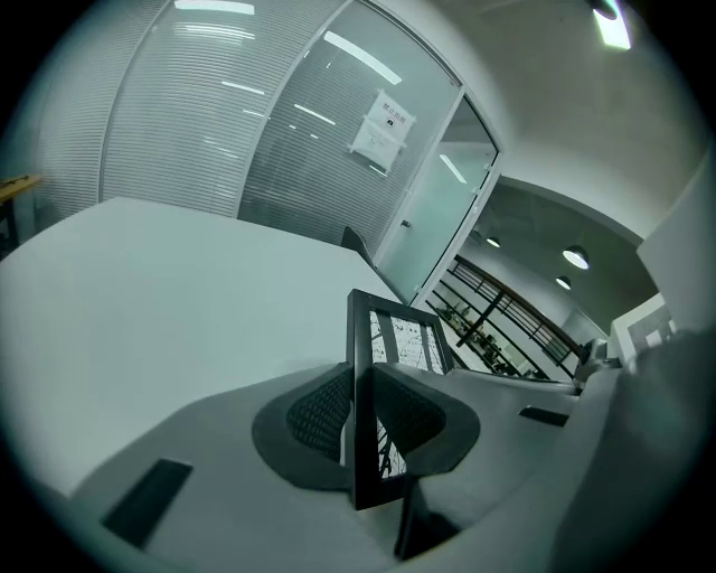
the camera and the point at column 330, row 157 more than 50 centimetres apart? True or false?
True.
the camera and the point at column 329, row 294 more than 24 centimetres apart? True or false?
True.
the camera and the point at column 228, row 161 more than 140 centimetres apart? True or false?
False.
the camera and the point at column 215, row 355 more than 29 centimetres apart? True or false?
False.
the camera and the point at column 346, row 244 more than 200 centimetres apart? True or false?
False.
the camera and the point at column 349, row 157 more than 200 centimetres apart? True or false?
False.
